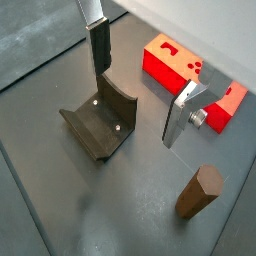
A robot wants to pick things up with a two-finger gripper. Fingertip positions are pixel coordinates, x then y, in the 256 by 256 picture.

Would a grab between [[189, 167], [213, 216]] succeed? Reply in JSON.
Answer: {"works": true}

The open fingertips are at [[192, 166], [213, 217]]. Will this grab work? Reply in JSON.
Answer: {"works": true}

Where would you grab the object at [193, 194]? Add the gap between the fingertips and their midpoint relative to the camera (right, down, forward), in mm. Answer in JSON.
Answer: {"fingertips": [[186, 169], [216, 212]], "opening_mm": 54, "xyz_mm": [105, 65, 215]}

